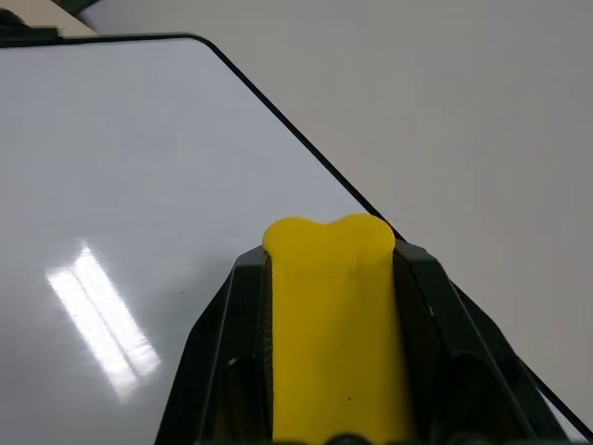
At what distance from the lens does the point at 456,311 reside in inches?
2.65

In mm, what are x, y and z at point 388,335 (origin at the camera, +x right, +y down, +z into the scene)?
(20, 24, 76)

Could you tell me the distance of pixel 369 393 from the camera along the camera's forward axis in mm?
74

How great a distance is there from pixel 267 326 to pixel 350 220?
0.126ft

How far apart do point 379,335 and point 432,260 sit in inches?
0.90

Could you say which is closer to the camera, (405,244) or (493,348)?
(493,348)

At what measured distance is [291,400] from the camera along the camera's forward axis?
0.244 feet

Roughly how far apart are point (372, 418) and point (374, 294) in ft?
0.082

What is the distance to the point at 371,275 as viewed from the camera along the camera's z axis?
0.272 ft

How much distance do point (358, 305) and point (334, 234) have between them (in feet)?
0.063

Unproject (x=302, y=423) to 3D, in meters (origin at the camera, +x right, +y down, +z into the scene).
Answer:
(0.002, 0.041, 0.073)

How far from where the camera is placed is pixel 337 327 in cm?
7.8

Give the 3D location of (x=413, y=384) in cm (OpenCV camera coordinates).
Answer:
(2.4, 3.2, 7.1)

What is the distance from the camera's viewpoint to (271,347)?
75 mm

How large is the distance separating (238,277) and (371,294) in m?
0.030

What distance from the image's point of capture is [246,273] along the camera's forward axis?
8.2 centimetres

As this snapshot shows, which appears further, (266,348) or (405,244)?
(405,244)

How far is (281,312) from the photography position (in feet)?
0.265

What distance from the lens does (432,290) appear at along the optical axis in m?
0.072
